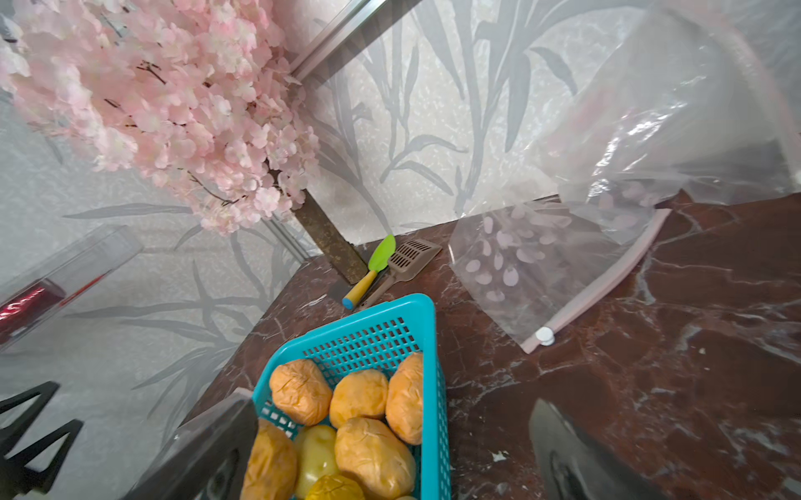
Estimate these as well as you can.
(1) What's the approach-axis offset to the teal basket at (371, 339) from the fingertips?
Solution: ~219 millimetres.
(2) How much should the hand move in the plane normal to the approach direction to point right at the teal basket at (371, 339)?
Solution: 28 millimetres left and 172 millimetres down.
